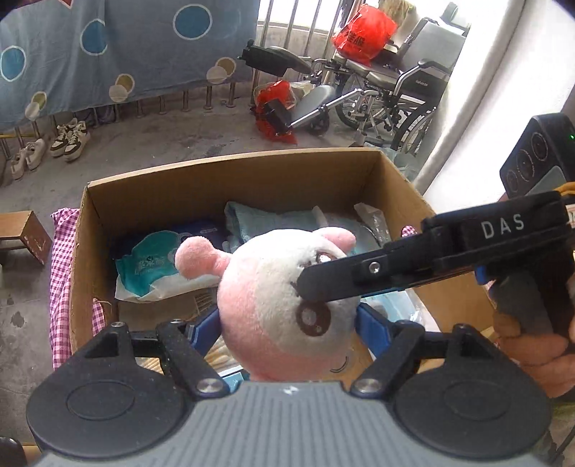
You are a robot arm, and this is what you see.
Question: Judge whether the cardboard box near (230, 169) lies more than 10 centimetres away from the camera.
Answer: Yes.

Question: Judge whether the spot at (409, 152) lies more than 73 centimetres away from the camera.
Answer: Yes.

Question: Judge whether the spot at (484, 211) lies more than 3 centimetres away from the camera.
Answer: Yes.

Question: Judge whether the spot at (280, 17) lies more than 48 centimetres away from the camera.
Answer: Yes.

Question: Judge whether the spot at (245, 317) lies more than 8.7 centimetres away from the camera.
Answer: Yes.

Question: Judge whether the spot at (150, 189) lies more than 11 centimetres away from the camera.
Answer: Yes.

